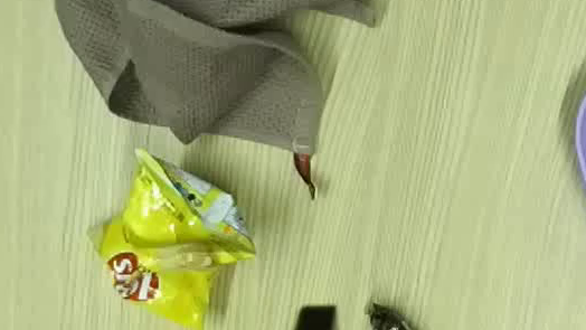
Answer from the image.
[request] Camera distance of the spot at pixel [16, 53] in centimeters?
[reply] 69.6 centimetres
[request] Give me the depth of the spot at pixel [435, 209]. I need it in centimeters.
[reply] 65.6 centimetres
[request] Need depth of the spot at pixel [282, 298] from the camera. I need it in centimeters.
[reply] 69.7 centimetres
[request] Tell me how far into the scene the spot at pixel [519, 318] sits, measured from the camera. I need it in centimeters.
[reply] 66.1 centimetres
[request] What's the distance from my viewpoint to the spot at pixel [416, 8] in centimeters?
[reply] 62.7 centimetres
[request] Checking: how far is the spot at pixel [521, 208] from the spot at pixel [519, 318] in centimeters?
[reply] 9.6 centimetres
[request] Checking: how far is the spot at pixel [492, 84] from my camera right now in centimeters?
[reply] 62.7 centimetres
